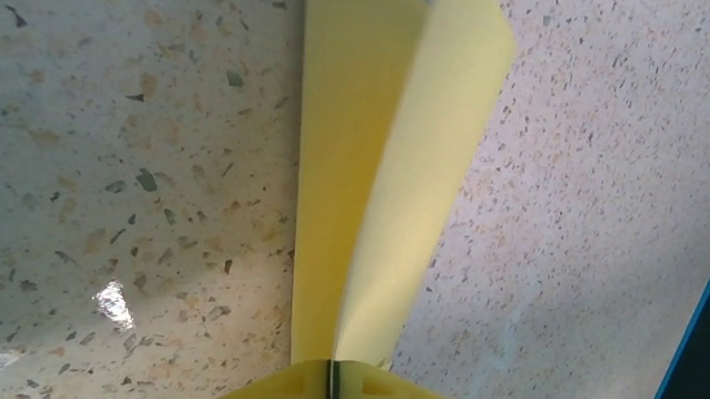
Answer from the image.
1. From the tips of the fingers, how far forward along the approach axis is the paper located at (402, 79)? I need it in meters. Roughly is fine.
0.06 meters more.
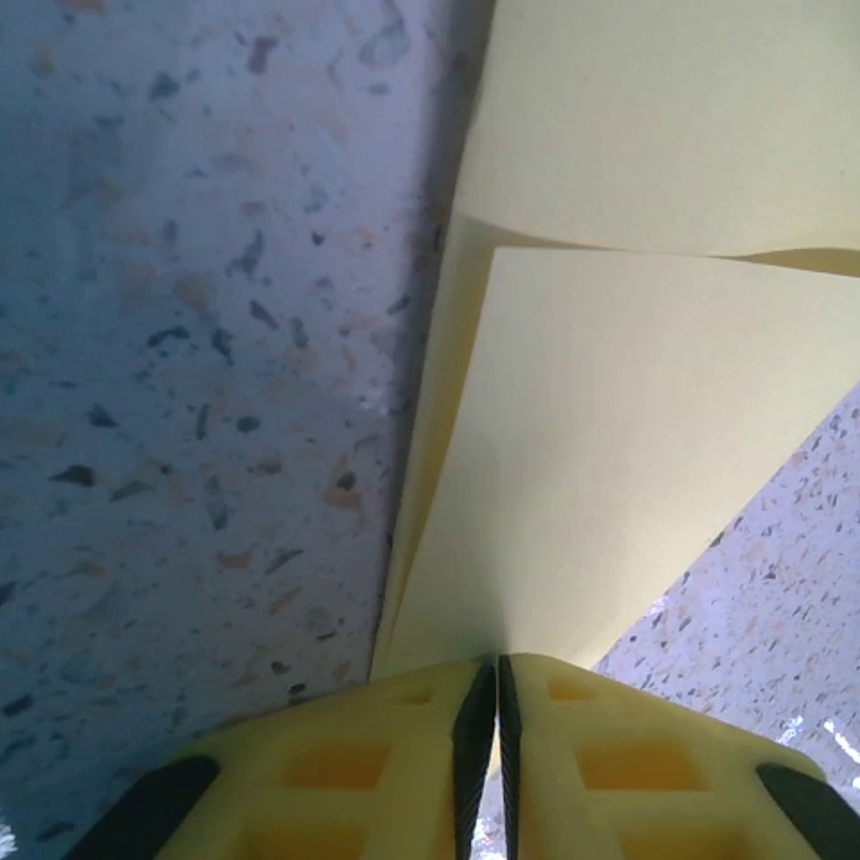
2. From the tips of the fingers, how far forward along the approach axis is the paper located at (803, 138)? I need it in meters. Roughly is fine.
0.02 meters more.
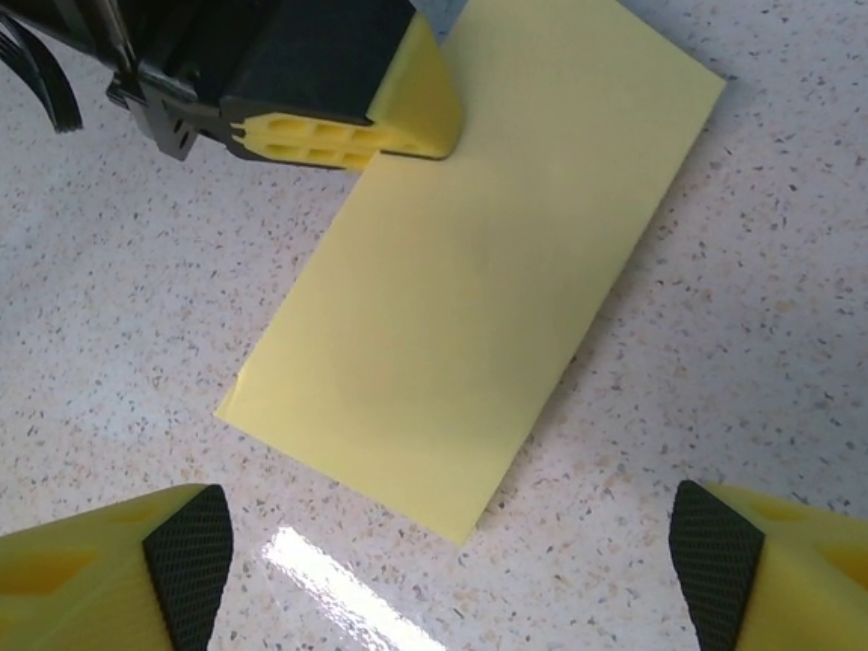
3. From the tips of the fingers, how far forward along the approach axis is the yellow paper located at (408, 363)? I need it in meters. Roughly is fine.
0.09 meters more.
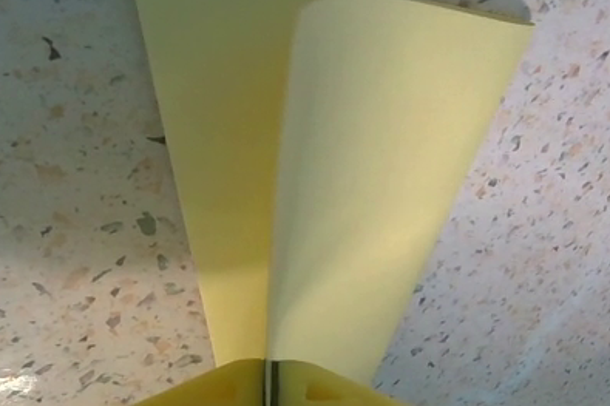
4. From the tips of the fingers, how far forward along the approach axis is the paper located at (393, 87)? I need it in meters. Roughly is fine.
0.04 meters more.
